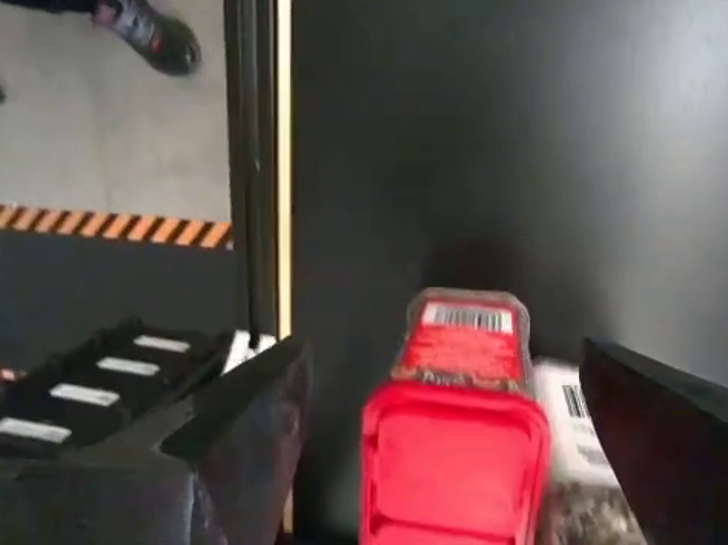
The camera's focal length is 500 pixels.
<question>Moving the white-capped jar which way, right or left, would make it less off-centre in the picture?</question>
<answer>left</answer>
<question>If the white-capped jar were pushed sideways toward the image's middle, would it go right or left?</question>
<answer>left</answer>
